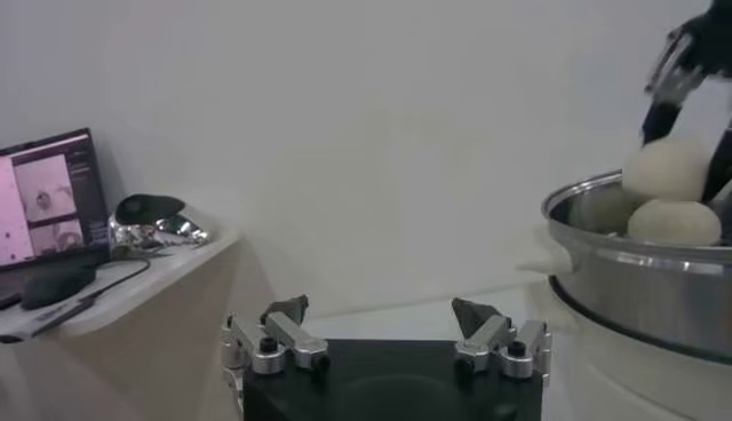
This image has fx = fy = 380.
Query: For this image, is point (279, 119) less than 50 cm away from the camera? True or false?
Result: false
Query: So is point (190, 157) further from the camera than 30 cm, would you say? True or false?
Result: true
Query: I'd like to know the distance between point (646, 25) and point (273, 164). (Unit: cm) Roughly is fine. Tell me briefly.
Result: Point (646, 25) and point (273, 164) sit about 65 cm from each other.
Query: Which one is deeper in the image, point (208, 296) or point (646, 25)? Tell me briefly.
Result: From the camera's viewpoint, the farther of point (646, 25) and point (208, 296) is point (208, 296).
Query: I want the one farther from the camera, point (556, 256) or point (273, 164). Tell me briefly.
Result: As for point (556, 256) and point (273, 164), the farther away is point (273, 164).
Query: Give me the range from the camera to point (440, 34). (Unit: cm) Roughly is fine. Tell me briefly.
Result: Point (440, 34) lies at roughly 62 cm from the camera.
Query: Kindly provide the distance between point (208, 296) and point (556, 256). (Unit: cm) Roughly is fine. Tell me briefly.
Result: The distance from point (208, 296) to point (556, 256) is 70 cm.
